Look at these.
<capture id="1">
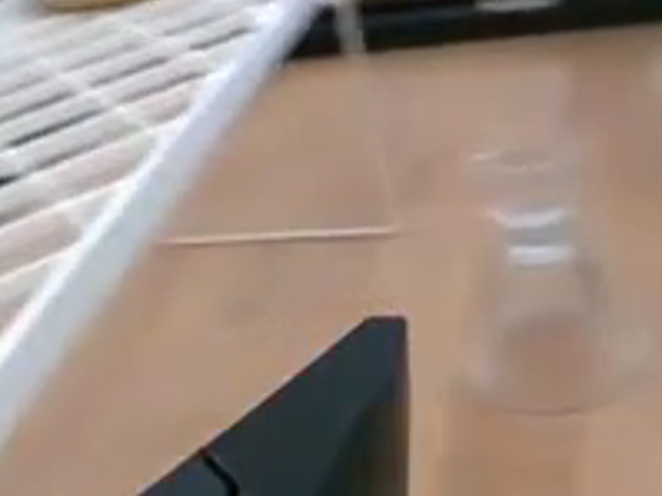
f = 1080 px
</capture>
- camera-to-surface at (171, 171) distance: 28 centimeters.
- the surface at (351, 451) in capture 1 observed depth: 8 centimeters.
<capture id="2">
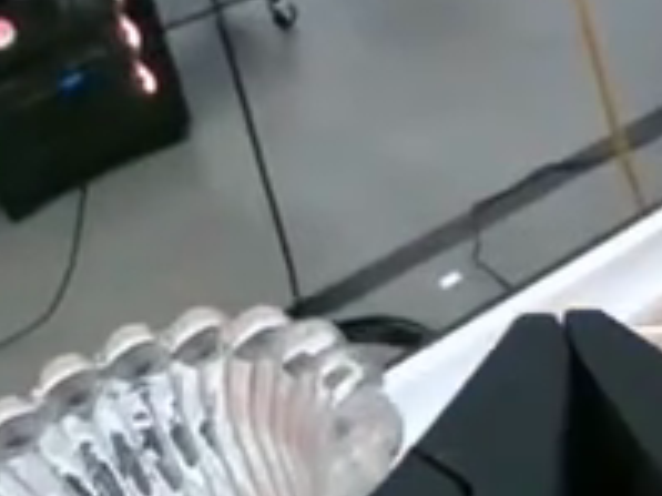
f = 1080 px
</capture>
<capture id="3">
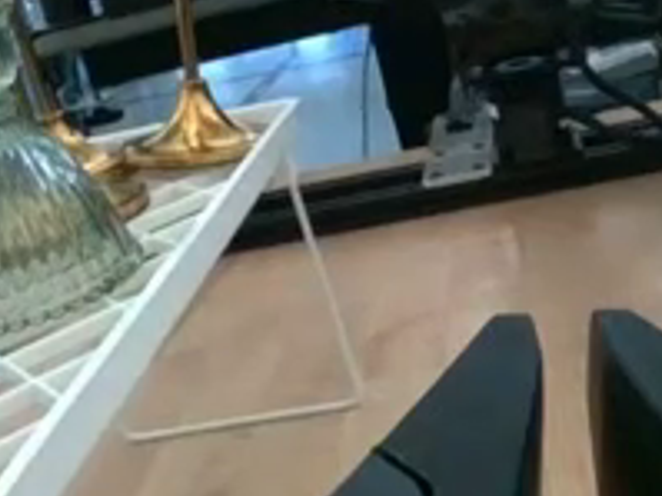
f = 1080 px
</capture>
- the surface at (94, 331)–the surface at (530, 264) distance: 38 centimeters.
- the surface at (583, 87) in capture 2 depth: 228 centimeters.
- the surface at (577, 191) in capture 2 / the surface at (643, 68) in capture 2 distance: 47 centimeters.
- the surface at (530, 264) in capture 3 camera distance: 63 centimeters.
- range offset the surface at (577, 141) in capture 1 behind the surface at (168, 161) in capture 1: 28 centimeters.
